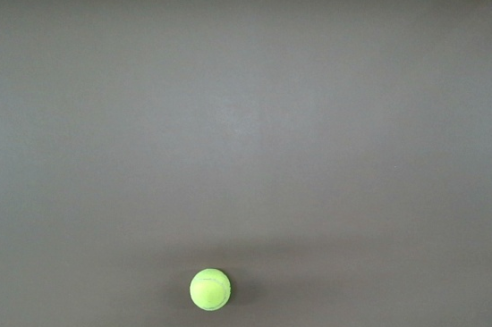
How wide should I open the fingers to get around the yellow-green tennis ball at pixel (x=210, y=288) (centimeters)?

6.5

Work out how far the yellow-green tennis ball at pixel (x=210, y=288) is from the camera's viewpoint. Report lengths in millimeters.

551

